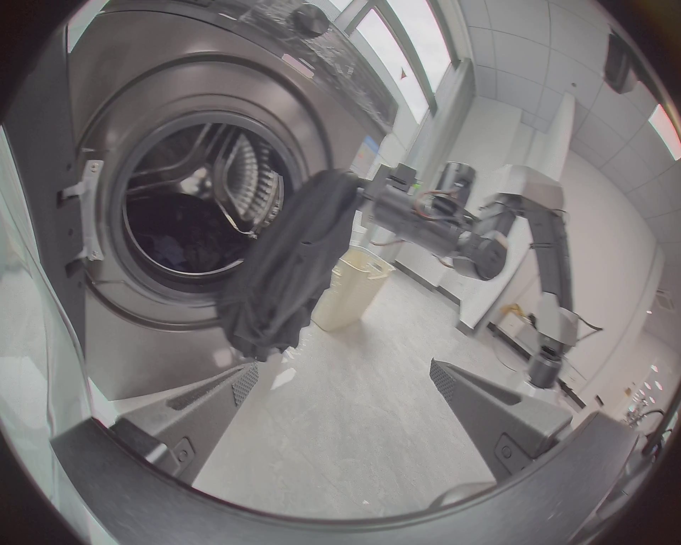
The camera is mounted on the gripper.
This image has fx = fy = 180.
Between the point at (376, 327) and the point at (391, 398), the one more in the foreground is the point at (391, 398).
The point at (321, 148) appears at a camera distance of 28.9 centimetres.
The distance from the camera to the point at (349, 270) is 69.8 centimetres.
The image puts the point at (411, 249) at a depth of 239.4 centimetres.
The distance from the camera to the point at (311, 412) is 47.4 centimetres.
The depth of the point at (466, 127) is 178.3 centimetres.
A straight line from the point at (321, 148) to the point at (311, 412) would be 67.4 centimetres long.
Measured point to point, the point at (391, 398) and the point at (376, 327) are 45.7 centimetres apart.
